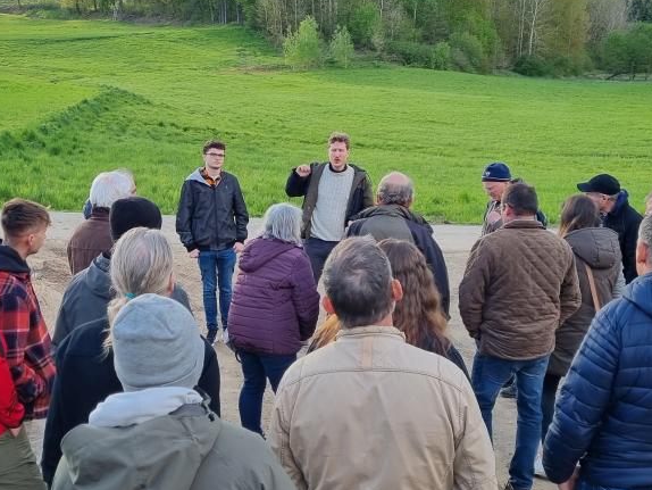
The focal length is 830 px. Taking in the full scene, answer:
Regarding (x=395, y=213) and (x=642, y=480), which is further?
(x=395, y=213)

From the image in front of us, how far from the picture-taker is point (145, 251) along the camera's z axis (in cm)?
341

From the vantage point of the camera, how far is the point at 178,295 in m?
4.11

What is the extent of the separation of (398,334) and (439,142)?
27.3 meters

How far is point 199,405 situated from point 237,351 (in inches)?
131

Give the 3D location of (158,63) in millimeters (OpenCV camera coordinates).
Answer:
(-11763, -12758, 56965)

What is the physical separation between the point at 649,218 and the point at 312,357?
1635mm

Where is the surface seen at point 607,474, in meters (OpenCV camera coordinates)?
(1.15, 0.94, 3.51)

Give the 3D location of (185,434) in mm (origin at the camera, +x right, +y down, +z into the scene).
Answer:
(-382, 514, 2237)

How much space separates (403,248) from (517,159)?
2371 centimetres

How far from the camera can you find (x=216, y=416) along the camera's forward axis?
2.59 meters

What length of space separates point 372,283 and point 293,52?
57.9 meters

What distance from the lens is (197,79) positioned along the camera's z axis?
1970 inches

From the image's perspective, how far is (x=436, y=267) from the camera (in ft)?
20.2

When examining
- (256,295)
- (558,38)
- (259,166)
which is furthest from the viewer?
(558,38)

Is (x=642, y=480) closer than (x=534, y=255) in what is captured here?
Yes

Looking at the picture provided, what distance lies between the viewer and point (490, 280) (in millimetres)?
5536

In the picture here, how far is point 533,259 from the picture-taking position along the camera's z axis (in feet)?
17.9

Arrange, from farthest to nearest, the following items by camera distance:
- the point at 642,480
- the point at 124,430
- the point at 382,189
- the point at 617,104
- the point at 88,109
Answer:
the point at 617,104 → the point at 88,109 → the point at 382,189 → the point at 642,480 → the point at 124,430

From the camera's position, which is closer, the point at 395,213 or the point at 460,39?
the point at 395,213

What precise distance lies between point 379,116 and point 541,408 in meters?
32.2

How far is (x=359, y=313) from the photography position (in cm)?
295

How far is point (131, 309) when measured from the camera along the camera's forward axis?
2548mm
